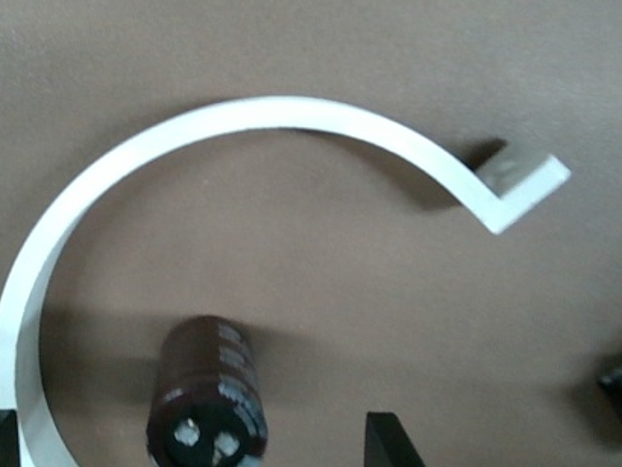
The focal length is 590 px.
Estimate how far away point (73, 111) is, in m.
0.169
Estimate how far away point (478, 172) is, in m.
0.173
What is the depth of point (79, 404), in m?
0.189
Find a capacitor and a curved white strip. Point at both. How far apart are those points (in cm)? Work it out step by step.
Capacitor: pixel (205, 426), depth ≈ 14.4 cm
Curved white strip: pixel (516, 179), depth ≈ 15.4 cm
Difference in the image plane ≈ 10.2 cm
Depth difference = 15.4 − 14.4 = 1.0 cm
Distance = √(difference in the image plane² + depth difference²) = √(10.2² + 1.0²) = 10.2 cm
